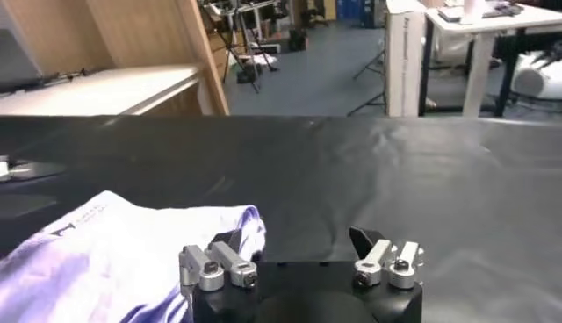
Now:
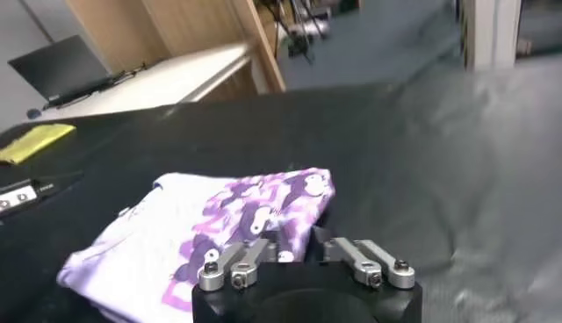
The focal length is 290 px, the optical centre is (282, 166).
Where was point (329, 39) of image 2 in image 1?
[277, 72]
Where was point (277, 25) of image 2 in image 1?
[227, 52]
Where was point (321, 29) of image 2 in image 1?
[270, 62]
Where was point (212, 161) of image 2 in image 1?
[150, 172]
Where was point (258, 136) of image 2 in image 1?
[196, 152]
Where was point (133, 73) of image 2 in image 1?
[70, 77]
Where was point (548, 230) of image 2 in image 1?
[396, 232]
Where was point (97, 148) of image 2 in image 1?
[21, 150]
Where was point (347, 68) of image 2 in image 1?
[290, 101]
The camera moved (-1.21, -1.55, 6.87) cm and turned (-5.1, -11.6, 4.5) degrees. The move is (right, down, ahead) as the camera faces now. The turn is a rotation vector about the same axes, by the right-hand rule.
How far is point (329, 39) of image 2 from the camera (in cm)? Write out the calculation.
Same point in image 1: (277, 72)
Lens distortion: small
Without the rotation = (277, 72) rotated by (5.1, 11.6, -4.5) degrees = (328, 39)
Disparity in x = 328 − 329 = -1 px, too small to triangulate
Estimated depth ≈ 376.7 cm
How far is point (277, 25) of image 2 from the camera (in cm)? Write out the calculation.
Same point in image 1: (227, 52)
Lens distortion: small
Without the rotation = (227, 52) rotated by (5.1, 11.6, -4.5) degrees = (275, 26)
Disparity in x = 275 − 277 = -2 px, too small to triangulate
Estimated depth ≈ 383.5 cm
